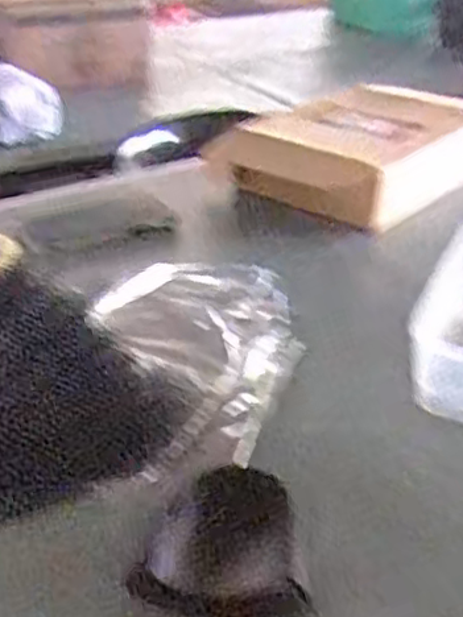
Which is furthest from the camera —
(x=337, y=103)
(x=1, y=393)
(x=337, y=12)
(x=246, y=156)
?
(x=337, y=12)

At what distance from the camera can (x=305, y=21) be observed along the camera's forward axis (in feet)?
8.631

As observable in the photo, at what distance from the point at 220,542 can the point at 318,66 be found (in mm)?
2487

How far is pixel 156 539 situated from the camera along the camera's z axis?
1.567 feet

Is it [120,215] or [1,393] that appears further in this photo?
[120,215]

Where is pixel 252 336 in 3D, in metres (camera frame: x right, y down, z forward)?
(0.018, 0.025, 0.689)

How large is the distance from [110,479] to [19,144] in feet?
3.849

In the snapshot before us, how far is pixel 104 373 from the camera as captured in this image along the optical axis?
0.611 m

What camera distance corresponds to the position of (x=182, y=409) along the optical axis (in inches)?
23.38

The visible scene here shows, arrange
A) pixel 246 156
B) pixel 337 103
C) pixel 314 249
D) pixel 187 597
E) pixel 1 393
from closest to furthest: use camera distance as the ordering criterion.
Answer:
pixel 187 597 < pixel 1 393 < pixel 314 249 < pixel 246 156 < pixel 337 103

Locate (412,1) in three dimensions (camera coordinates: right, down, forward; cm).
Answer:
(58.7, -100.0, 264.6)

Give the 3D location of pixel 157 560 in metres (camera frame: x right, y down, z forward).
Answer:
(-0.043, 0.147, 0.459)

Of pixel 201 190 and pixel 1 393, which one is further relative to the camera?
pixel 201 190

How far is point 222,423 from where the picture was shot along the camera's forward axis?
59.4 centimetres

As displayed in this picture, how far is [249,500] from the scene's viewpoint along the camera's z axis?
19.42 inches

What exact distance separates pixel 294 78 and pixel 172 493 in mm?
2439

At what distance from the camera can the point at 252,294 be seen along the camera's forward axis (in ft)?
2.363

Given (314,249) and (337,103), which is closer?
(314,249)

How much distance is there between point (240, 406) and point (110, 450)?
0.381ft

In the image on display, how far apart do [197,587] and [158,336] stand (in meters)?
0.288

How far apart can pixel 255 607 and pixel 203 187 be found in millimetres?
707

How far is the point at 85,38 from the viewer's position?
7.020ft

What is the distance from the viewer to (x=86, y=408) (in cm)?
58.2
